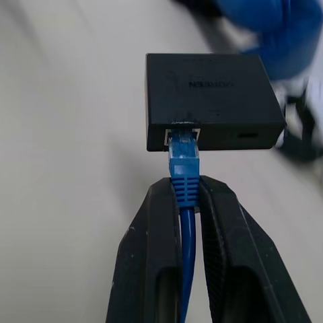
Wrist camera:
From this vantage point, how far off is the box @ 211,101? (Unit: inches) 4.1 inches
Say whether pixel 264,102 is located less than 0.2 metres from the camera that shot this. yes
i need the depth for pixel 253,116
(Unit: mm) 102 millimetres
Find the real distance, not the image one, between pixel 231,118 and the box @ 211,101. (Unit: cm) 1.1 centimetres
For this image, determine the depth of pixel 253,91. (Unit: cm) 10.9 centimetres
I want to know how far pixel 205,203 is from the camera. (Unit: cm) 7.9 centimetres
